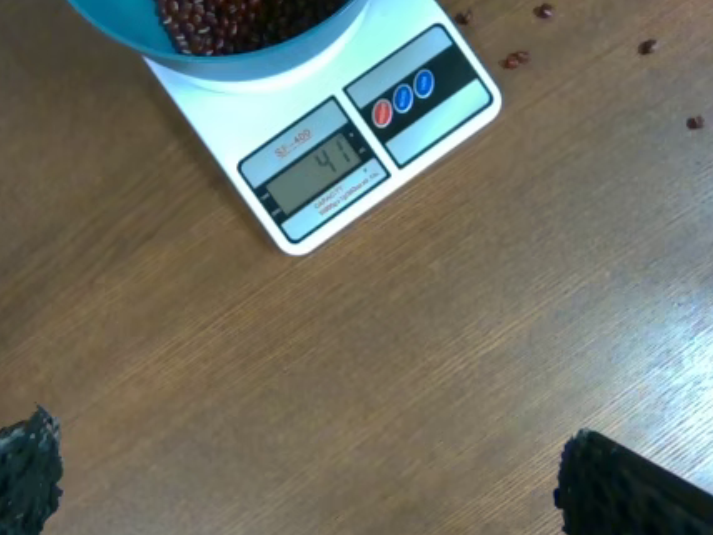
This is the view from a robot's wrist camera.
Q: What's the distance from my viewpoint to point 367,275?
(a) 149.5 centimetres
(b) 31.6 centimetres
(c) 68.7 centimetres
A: b
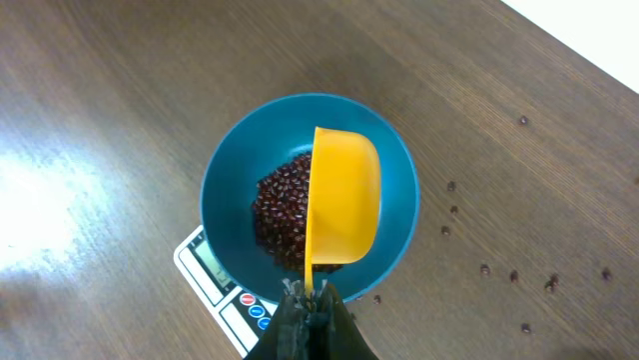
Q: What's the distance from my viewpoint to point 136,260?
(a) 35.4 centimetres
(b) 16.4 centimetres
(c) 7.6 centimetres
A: a
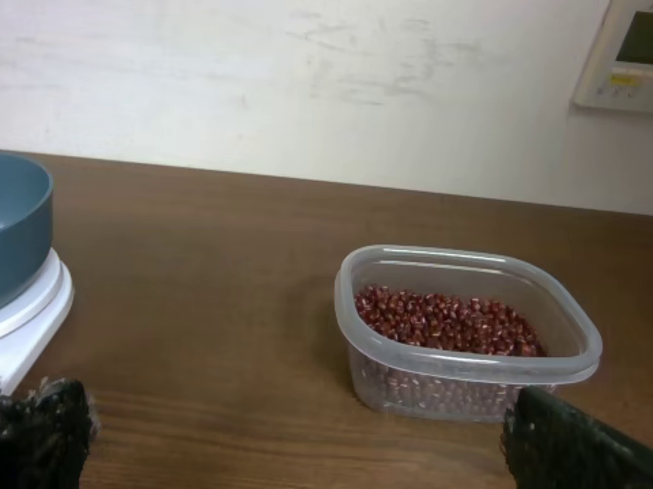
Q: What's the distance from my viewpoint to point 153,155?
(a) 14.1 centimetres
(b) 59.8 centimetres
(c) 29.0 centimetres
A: b
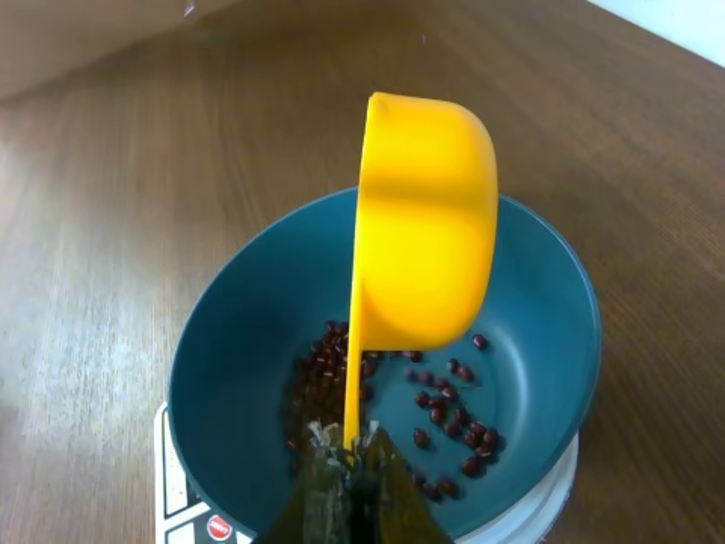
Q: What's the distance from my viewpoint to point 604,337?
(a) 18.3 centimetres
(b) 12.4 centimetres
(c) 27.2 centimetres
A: c
